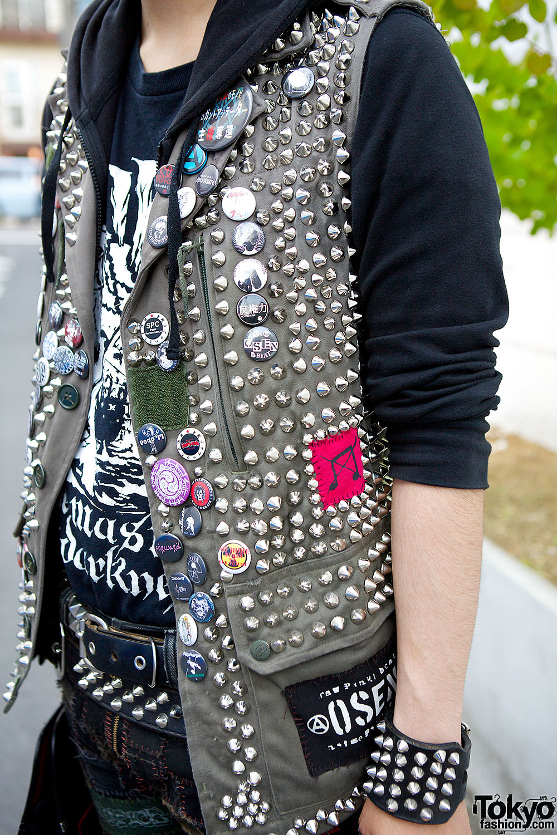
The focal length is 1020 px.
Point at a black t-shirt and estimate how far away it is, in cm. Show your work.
Location: (110, 439)
Opposite edges: (106, 610), (135, 47)
Size in the image = √((135 − 106)² + (610 − 47)²) = 564 px
Actual size ≈ 45.4 cm
Depth = focal length × actual size ÷ size in the image = 1020 × 45.4 ÷ 564 = 82.1 cm
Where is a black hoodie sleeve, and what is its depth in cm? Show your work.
Location: (425, 257)
Opposite edges: (405, 10), (441, 484)
Size in the image = √((441 − 405)² + (484 − 10)²) = 475 px
Actual size ≈ 33.7 cm
Depth = focal length × actual size ÷ size in the image = 1020 × 33.7 ÷ 475 = 72.4 cm
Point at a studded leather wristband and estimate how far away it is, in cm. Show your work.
Location: (416, 775)
Opposite edges: (371, 762), (465, 787)
Size in the image = √((465 − 371)² + (787 − 762)²) = 97 px
Actual size ≈ 7.1 cm
Depth = focal length × actual size ÷ size in the image = 1020 × 7.1 ÷ 97 = 74.7 cm
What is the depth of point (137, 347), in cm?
77.0
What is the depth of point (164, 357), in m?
0.76
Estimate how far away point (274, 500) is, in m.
0.75
